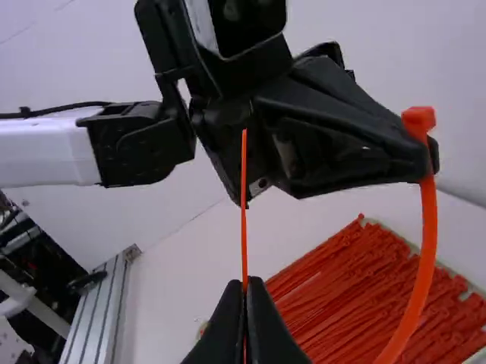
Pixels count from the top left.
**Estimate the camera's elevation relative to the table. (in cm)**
The camera is at 37.7 centimetres.

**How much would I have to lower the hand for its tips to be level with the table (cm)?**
The tips are 31.1 centimetres up.

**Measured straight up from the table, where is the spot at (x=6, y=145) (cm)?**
It's 39.6 centimetres up.

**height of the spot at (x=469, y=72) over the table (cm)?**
Its height is 19.1 centimetres.

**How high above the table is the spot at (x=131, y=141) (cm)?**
Its height is 35.2 centimetres.

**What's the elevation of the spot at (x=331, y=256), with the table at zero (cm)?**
It's 0.0 centimetres up.

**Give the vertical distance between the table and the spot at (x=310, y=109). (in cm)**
It's 33.5 centimetres up.

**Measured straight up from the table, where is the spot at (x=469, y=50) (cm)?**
It's 22.0 centimetres up.

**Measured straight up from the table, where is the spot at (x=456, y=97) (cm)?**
It's 15.6 centimetres up.

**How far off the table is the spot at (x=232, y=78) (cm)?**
It's 35.8 centimetres up.

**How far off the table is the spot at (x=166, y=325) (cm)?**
Its height is 0.0 centimetres.

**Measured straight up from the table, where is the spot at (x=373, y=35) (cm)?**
Its height is 26.3 centimetres.

